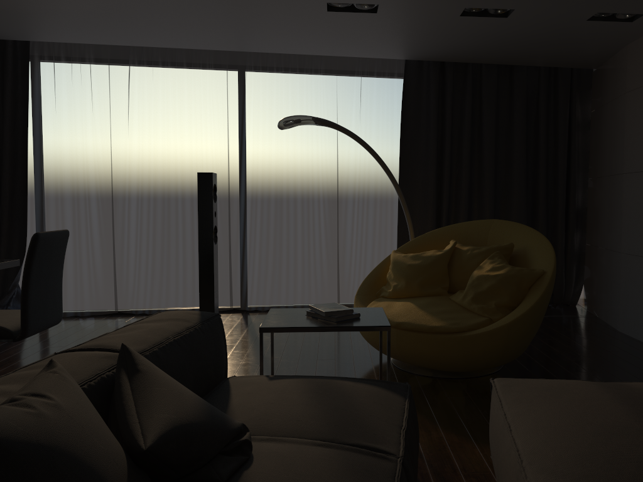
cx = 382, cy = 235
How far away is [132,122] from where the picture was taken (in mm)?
5297

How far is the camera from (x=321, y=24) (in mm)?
4269

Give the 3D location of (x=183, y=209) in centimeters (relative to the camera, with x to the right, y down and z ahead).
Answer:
(-196, -26, 545)

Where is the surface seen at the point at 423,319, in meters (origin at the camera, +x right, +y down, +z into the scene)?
(0.26, 0.53, 3.51)

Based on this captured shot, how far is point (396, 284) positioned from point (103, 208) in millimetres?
3137

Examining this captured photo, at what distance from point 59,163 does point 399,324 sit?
12.4 feet

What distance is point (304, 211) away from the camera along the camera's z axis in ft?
18.8

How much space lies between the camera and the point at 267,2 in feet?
12.5

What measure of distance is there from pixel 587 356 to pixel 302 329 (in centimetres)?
251

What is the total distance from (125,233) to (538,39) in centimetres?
423

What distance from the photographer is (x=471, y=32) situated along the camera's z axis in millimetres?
4436

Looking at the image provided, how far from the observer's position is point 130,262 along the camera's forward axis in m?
5.41

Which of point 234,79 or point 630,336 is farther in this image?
point 234,79

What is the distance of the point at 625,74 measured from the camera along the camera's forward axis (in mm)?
4794

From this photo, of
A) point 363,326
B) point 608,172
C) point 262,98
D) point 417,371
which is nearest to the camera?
point 363,326

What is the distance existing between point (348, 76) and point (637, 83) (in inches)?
108

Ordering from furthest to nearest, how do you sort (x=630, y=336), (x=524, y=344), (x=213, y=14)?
(x=630, y=336) > (x=213, y=14) > (x=524, y=344)

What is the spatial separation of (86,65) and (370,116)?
9.07ft

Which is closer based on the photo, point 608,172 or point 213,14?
point 213,14

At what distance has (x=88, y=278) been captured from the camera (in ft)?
17.7

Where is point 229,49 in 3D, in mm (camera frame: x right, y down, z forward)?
(-1378, -1677, 4989)

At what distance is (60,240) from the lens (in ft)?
10.2

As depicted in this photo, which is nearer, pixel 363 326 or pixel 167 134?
pixel 363 326
